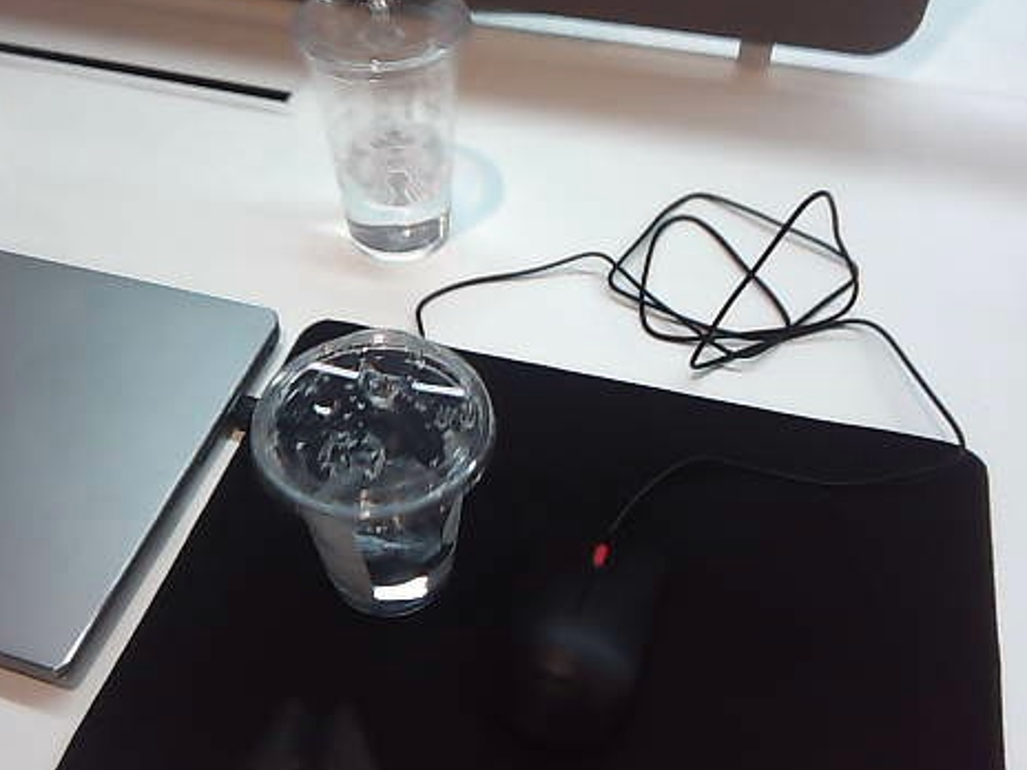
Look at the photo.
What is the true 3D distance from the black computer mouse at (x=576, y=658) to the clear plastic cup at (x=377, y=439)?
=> 4.8 inches
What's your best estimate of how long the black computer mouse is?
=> 3.5 inches
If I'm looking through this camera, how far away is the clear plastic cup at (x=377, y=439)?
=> 15.2 inches
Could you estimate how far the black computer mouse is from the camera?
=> 16.0 inches
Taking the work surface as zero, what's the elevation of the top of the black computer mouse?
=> 1.2 inches
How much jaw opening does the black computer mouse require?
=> 2.1 inches
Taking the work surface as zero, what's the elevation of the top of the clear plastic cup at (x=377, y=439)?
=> 4.5 inches
